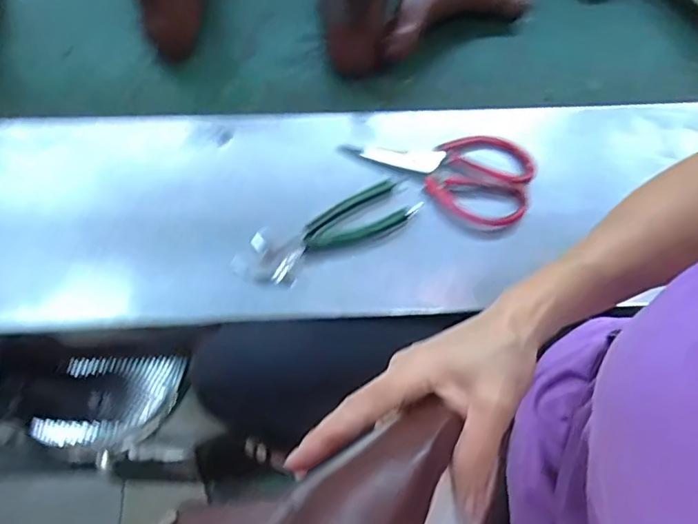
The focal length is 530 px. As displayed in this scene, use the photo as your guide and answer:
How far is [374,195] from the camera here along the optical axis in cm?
55.6

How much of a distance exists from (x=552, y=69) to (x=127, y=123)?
50.8 centimetres

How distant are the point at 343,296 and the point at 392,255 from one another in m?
0.065

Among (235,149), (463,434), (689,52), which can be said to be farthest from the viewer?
(689,52)

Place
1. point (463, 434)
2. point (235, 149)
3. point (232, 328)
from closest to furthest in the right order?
point (463, 434), point (232, 328), point (235, 149)

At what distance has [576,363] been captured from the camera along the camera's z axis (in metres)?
0.433

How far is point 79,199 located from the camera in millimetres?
549

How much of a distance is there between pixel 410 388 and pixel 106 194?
0.410 meters

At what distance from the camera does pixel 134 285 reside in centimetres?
52.1

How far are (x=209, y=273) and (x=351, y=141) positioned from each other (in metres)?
0.208

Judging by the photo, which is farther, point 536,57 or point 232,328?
point 536,57

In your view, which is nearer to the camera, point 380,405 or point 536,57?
point 380,405

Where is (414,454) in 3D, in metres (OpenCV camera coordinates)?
(0.035, 0.103, 0.283)

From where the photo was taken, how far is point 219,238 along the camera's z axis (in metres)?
0.535

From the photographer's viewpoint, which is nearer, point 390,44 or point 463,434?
point 463,434

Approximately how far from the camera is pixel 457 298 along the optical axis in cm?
52.1

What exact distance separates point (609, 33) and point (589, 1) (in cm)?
5.4

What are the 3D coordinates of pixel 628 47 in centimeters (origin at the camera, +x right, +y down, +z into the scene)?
(34.7, -26.6, 65.5)

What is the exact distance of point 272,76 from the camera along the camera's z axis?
0.632m

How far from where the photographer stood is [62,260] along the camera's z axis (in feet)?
1.733

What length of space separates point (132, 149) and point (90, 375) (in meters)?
0.374

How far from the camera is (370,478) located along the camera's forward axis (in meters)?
0.275

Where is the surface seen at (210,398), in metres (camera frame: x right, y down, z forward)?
(-0.134, 0.132, 0.510)
